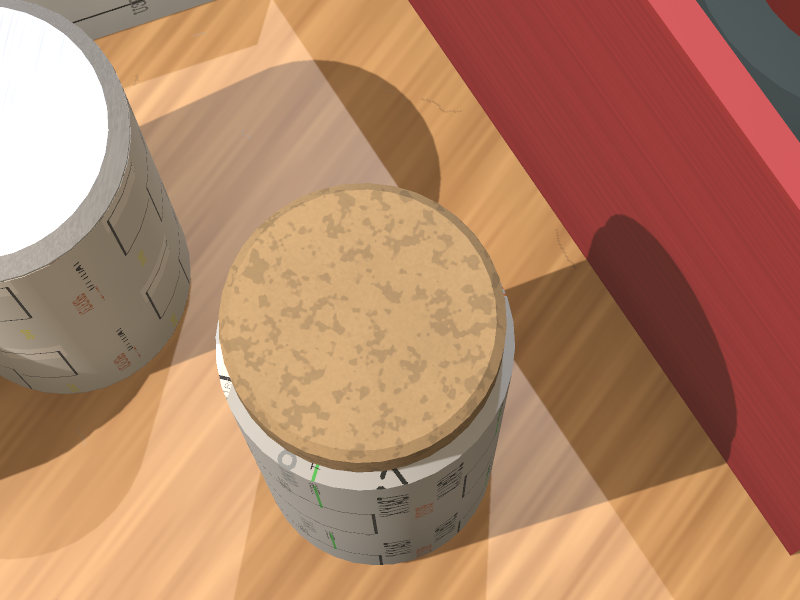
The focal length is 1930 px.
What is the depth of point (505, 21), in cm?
47.0
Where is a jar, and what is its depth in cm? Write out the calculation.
Position in the image: (368, 368)
Edge pixels: (241, 430), (509, 310)
Size in the image = sqrt((509 - 241)^2 + (430 - 310)^2) = 294 px
Actual size ≈ 6.0 cm
Distance = focal length * actual size / size in the image = 1930 * 6.0 / 294 = 39.4 cm
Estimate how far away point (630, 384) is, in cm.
52.4
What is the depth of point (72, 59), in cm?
41.9
